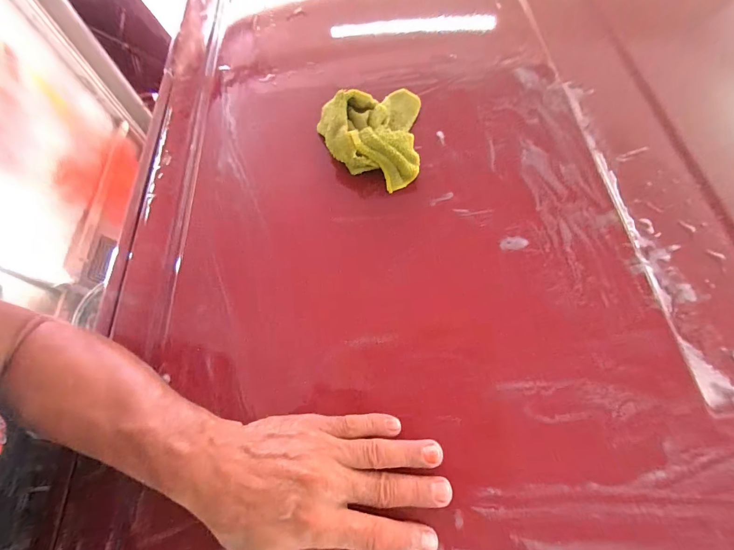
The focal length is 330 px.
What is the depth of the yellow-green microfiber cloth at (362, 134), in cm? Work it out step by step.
Edge pixels: (394, 91), (393, 192)
True size ≈ 11.3 cm
Size in pixels = √((394 − 393)² + (192 − 91)²) = 101 px
Depth = focal length × true size / size in pixels = 330 × 11.3 / 101 = 36.9 cm
